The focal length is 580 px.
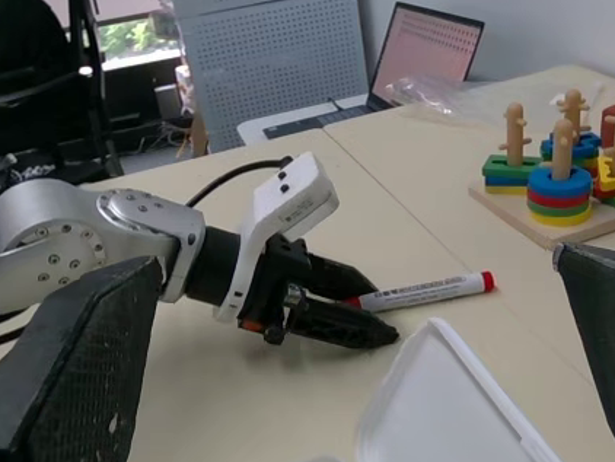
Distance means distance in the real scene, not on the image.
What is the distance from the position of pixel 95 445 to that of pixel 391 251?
16.52 inches

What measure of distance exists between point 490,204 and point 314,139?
291 millimetres

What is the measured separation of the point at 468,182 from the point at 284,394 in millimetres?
311

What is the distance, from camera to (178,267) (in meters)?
0.33

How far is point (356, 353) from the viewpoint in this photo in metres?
0.38

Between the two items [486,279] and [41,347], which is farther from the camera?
[486,279]

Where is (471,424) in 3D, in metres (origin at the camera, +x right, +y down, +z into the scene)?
(0.064, 0.075, 0.226)

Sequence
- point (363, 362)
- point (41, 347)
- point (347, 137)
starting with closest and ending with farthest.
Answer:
1. point (41, 347)
2. point (363, 362)
3. point (347, 137)

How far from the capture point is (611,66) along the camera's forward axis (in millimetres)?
780

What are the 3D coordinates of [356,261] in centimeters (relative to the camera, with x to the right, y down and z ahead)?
(4.0, 2.5, 47.5)

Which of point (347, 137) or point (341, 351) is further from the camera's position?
point (347, 137)

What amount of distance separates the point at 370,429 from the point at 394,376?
3.9 cm

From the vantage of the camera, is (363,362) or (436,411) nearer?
(436,411)

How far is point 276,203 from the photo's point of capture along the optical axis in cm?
33.2

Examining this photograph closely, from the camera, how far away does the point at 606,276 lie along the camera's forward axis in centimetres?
8.6

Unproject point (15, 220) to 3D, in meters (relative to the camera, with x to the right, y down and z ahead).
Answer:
(-0.149, -0.005, 0.291)

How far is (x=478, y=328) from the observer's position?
0.38 meters

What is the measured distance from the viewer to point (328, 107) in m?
1.30

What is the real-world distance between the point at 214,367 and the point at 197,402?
31mm

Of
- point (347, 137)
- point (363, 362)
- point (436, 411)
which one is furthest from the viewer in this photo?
point (347, 137)

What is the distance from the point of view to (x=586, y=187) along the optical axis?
45.4 cm

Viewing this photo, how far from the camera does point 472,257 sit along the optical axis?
458mm

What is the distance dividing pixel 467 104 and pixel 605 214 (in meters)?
0.31
